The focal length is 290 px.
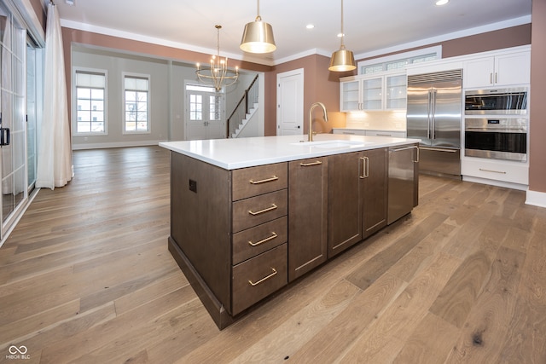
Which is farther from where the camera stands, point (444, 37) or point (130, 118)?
point (130, 118)

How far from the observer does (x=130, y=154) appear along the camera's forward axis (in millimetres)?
8055

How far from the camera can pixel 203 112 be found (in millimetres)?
11664

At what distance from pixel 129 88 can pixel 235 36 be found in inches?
241

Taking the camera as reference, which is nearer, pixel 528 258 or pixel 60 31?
pixel 528 258

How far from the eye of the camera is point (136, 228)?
9.18 ft

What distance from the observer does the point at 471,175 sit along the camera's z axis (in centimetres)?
491

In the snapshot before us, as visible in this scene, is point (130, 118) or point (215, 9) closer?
point (215, 9)

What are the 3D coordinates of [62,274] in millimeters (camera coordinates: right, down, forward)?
(-1398, 618, 1953)

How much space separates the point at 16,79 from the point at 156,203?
201 centimetres

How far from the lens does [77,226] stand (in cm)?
283

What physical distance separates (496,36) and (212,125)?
9.38 m

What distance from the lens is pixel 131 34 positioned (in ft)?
18.3

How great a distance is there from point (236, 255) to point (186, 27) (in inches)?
200

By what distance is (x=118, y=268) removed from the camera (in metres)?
2.05

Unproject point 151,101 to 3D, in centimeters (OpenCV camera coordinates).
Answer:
(-435, -290, 1052)

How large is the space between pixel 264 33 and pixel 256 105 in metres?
6.13

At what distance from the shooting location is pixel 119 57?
378 inches

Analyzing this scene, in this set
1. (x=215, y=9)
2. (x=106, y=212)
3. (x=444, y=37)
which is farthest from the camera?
(x=444, y=37)

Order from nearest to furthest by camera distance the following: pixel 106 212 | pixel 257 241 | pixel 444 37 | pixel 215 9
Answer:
pixel 257 241, pixel 106 212, pixel 215 9, pixel 444 37

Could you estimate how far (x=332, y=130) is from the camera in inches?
277

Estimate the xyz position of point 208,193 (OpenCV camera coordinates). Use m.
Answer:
(-0.35, 0.06, 1.59)

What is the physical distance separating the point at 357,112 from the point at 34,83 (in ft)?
20.4
